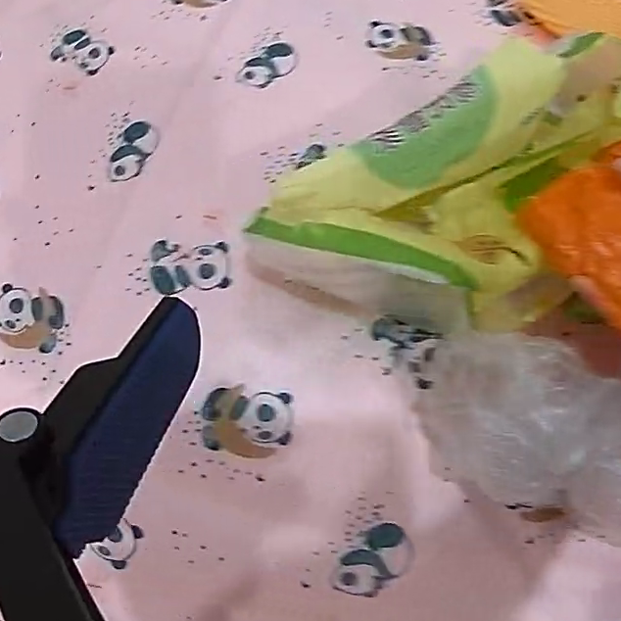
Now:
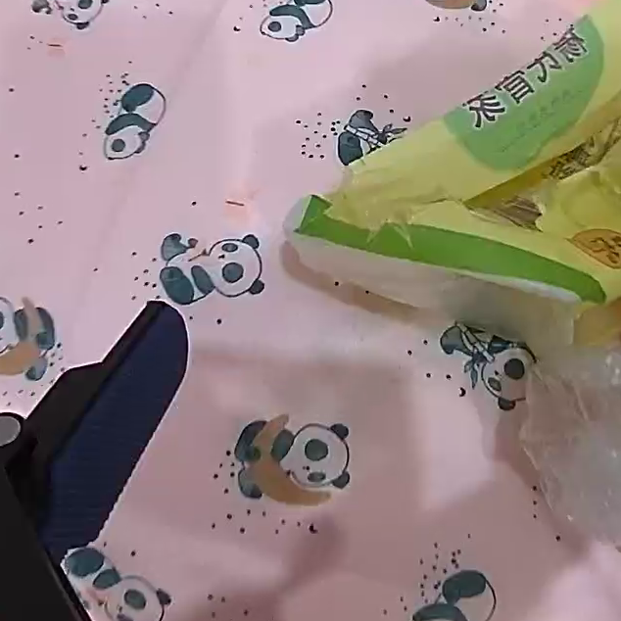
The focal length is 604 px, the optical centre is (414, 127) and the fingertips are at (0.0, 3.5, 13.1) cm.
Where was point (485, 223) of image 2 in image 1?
[386, 227]
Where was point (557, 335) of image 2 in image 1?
[453, 320]
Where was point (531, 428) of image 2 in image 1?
[435, 399]
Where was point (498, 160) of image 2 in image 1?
[402, 179]
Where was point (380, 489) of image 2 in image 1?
[316, 447]
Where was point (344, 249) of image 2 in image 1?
[279, 244]
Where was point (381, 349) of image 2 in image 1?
[320, 333]
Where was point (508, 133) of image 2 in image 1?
[409, 159]
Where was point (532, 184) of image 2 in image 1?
[436, 199]
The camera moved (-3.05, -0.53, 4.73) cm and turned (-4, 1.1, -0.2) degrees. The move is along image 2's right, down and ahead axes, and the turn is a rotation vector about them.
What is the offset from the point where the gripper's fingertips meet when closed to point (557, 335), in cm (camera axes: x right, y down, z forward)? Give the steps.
Same point in image 1: (453, 320)
Lens distortion: significant, but it mostly cancels in the depth
With the camera's turn undone = (453, 320) rotated by (4, -1.1, 0.2) degrees = (440, 274)
Shift in x = 440 - 557 = -117 px
Pixels from centre = 440 - 414 = 26 px
Depth = (focal length × move right - pixels from centre × move ahead) / shift = (604 × (-3.05) - 26 × 4.73) / (-117) = (-1842.2 - 122.98) / (-117) = -1965.18 / (-117) = 16.8 cm
Right of the camera ≈ 4.2 cm
Down from the camera ≈ 6.2 cm
Offset = (right, down, depth) - fingertips = (4.2, 6.2, 16.8) - (0.0, 3.5, 13.1) = (4.2, 2.7, 3.7) cm
Between the fingers? no
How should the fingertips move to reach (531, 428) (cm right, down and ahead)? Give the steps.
Same point in image 1: (435, 399)
Lens distortion: too large to triangulate
Depth by eye ≈ 15.9 cm
Right of the camera ≈ 3.4 cm
Down from the camera ≈ 8.8 cm
Offset = (right, down, depth) - fingertips = (3.4, 8.8, 15.9) - (0.0, 3.5, 13.1) = (3.4, 5.3, 2.8) cm
Between the fingers? no
